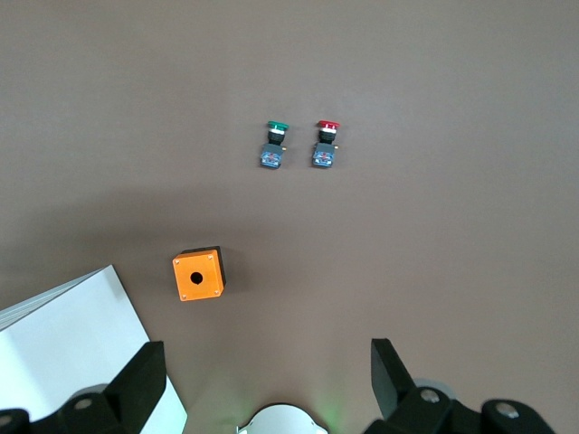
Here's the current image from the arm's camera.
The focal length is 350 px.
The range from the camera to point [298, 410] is 28.0 inches.
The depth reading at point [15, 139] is 24.7 inches.
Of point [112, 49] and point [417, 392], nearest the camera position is point [417, 392].
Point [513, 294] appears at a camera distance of 26.9 inches.
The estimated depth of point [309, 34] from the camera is 23.7 inches.
